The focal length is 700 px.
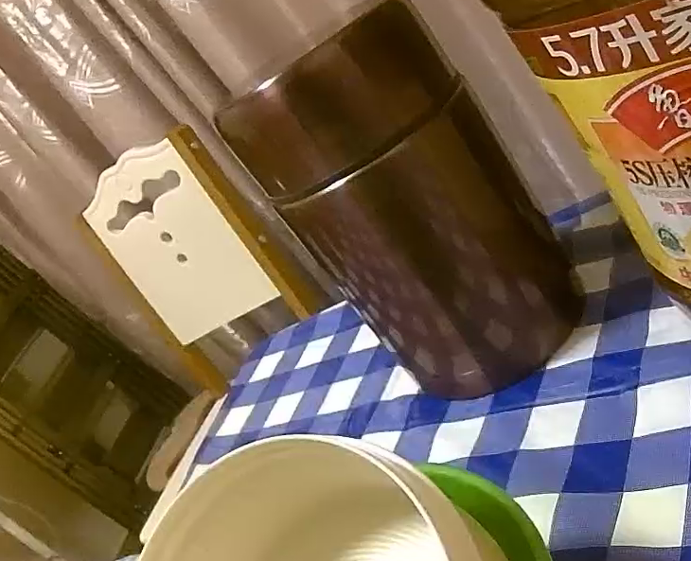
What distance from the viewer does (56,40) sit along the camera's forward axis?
1.51 meters

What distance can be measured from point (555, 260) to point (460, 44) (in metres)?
1.04

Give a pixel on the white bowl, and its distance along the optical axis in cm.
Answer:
(285, 558), 19.5 cm

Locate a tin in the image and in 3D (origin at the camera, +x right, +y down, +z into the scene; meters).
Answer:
(408,207), at (0.028, -0.034, 0.327)

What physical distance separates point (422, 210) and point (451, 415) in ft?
0.37

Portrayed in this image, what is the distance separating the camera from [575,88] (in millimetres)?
225

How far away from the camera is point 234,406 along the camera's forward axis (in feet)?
1.81

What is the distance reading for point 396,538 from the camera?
0.19 metres

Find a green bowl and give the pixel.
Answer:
(516, 537)

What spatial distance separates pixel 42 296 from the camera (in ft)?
7.04

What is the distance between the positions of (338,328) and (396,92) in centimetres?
26.1

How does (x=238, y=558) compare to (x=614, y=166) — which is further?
(x=614, y=166)

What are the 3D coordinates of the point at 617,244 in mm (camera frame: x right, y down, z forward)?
(157, -25, 394)

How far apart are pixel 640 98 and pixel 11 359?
217.5 cm

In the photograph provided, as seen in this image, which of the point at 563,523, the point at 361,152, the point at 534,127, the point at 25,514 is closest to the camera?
the point at 563,523

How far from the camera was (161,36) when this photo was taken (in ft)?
4.65

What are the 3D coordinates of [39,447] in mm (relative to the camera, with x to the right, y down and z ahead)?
(-923, 437, 1921)

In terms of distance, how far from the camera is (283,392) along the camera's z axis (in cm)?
51.7

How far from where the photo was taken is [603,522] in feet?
0.81

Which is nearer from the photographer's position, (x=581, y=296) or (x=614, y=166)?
(x=614, y=166)
